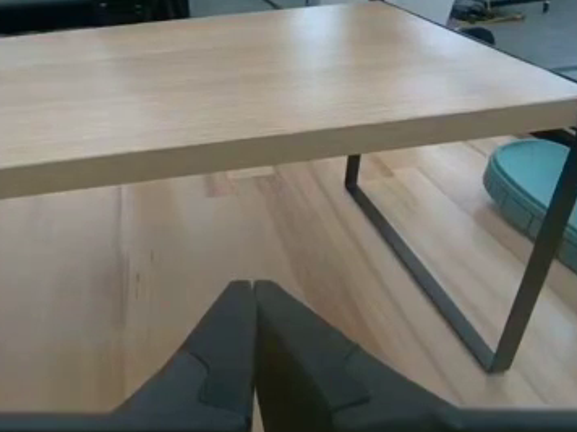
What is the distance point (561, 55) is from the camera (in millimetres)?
3762

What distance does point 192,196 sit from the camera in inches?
17.07

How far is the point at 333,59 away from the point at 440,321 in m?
0.162

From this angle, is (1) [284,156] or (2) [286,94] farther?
(2) [286,94]

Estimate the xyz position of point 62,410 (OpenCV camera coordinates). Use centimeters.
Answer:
(-11.4, 9.8, 25.1)

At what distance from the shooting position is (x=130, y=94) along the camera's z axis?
0.217 meters

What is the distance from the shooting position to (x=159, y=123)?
0.618ft

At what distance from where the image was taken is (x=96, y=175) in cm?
16.9

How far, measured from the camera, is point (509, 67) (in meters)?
0.240

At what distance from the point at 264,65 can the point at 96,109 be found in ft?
0.282

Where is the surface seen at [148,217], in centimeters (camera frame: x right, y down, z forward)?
(-11.2, 0.1, 40.5)

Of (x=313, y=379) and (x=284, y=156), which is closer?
(x=313, y=379)

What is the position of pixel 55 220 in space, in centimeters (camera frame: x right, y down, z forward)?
(-18.6, 0.4, 39.7)

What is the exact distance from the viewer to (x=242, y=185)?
0.451 m

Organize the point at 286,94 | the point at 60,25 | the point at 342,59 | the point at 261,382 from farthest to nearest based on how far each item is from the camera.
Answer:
the point at 60,25, the point at 342,59, the point at 286,94, the point at 261,382

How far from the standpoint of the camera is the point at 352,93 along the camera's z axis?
0.706ft

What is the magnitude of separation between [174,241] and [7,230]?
0.449 feet

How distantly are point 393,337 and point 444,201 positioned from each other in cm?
16.3

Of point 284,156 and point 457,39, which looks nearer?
point 284,156

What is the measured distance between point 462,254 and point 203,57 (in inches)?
8.64

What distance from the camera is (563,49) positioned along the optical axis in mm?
3899

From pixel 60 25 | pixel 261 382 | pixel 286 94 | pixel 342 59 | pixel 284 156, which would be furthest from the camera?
pixel 60 25

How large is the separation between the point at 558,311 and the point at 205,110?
245 mm
